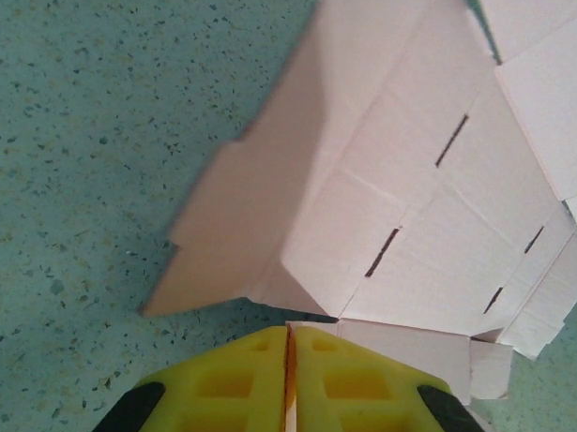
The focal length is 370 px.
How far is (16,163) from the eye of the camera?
0.135m

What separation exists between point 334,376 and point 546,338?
28.1 cm

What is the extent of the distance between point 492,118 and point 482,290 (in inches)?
4.10

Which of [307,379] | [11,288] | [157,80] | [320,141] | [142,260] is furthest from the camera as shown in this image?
[157,80]

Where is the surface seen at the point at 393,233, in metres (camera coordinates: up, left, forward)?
(-0.006, -0.036, 0.126)

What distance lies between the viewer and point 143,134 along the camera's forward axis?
0.543ft

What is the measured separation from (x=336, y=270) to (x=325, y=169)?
0.121ft

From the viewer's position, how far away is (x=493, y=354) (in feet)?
0.772

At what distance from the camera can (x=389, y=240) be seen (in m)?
0.127

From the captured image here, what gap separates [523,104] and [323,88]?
0.312 feet

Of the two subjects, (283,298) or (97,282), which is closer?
(283,298)

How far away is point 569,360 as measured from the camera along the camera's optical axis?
307 mm

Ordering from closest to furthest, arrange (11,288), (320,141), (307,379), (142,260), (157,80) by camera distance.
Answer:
(307,379) < (320,141) < (11,288) < (142,260) < (157,80)

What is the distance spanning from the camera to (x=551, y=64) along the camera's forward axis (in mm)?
120

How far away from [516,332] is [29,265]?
11.18 inches

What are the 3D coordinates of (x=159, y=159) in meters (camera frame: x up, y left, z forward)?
(0.026, 0.059, 0.166)

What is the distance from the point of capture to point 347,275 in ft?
0.399

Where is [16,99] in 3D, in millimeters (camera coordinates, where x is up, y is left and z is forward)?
(46, 108, 141)

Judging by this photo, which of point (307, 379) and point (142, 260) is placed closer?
point (307, 379)

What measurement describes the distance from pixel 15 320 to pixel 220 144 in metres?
0.112

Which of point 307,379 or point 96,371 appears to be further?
point 96,371

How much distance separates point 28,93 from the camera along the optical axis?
0.473 ft

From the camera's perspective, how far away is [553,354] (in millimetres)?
297
